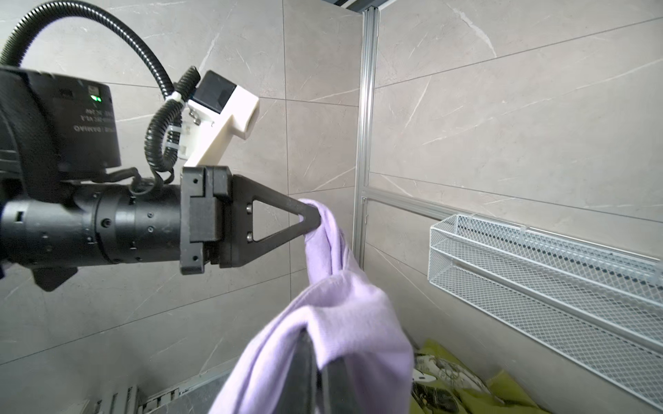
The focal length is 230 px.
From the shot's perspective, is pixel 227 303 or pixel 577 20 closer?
pixel 577 20

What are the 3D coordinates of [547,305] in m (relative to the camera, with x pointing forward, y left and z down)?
(0.446, -0.443, 0.177)

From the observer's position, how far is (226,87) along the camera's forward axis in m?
0.189

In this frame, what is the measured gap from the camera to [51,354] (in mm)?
504

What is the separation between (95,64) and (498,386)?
1.005m

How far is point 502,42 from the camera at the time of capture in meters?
0.456

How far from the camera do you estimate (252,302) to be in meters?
0.729

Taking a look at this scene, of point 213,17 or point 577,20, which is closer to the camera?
point 577,20

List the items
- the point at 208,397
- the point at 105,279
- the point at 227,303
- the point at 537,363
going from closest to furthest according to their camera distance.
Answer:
the point at 537,363
the point at 105,279
the point at 208,397
the point at 227,303

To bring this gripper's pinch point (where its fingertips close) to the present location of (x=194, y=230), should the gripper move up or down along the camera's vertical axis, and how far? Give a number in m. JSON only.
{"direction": "up", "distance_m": 0.037}

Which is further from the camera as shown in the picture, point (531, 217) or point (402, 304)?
point (402, 304)

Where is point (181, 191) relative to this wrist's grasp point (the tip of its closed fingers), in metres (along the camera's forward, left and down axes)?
(0.050, 0.083, -0.059)

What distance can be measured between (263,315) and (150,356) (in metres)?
0.305

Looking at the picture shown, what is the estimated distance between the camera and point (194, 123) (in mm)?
193

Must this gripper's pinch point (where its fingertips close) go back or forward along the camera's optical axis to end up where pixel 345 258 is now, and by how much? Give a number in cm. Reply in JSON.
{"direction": "forward", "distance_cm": 8.6}

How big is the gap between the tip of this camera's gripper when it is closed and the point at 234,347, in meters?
0.778

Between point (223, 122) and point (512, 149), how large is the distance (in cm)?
54.5

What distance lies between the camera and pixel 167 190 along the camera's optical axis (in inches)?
6.67

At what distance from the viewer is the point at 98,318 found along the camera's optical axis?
0.534m

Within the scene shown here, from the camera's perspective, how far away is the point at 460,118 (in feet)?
1.772

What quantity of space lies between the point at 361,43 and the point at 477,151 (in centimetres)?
47.8

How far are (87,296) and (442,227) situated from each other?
803 millimetres

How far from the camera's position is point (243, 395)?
79mm

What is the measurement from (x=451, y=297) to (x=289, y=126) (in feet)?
2.060

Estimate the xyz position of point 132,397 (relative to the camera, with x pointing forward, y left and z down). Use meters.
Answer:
(0.582, 0.465, 0.448)

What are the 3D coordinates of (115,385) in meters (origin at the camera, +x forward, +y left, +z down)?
(0.580, 0.504, 0.420)

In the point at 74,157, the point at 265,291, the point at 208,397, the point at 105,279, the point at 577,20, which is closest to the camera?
the point at 74,157
